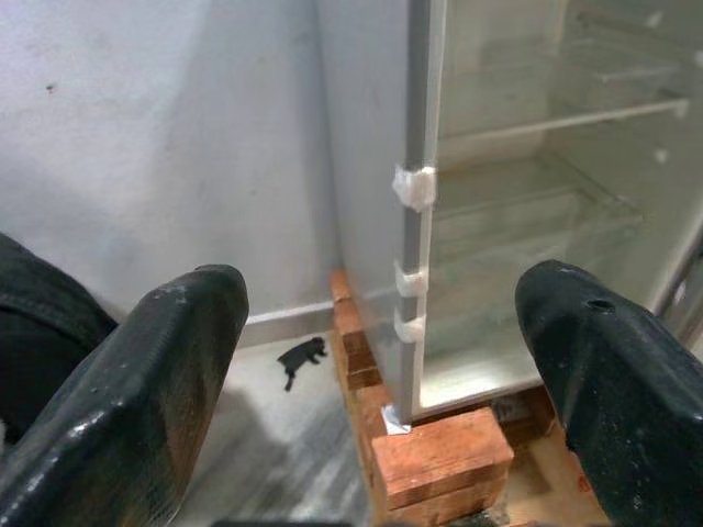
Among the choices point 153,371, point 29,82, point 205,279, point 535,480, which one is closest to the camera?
point 153,371

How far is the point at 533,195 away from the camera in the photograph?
2.586ft

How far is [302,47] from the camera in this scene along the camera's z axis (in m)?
0.72

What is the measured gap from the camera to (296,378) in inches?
40.13

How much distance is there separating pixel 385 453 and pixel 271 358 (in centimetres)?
45.0

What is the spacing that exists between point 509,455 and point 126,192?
0.78 metres

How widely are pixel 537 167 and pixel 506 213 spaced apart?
0.425 feet

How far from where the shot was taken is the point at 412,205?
0.44 meters

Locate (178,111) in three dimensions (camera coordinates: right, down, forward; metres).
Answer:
(-0.296, -0.256, 0.744)

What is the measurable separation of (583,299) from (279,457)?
0.91 m

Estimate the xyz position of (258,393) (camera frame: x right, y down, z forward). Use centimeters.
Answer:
(-21.5, 28.5, 99.0)

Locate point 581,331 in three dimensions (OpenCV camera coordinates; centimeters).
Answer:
(3.7, 1.1, 7.4)

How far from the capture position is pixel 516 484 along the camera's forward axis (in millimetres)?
816

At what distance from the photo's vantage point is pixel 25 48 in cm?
63.9

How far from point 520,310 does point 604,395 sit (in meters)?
0.03

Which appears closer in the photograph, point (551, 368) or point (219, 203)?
point (551, 368)

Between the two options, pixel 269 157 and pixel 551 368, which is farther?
pixel 269 157

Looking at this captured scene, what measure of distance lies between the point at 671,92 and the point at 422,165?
38.2 centimetres

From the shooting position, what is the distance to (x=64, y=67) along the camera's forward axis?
664mm

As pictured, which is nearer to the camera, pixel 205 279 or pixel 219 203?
pixel 205 279

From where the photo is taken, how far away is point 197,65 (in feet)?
2.32

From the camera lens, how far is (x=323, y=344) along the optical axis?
42.75 inches

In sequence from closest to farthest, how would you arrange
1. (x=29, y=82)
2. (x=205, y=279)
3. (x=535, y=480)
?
1. (x=205, y=279)
2. (x=29, y=82)
3. (x=535, y=480)
